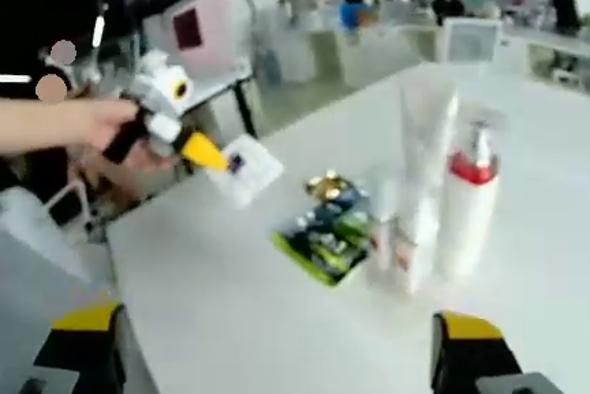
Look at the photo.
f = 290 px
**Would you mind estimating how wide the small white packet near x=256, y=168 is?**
6.8 cm.

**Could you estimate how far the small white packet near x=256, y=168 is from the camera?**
30.6 cm.

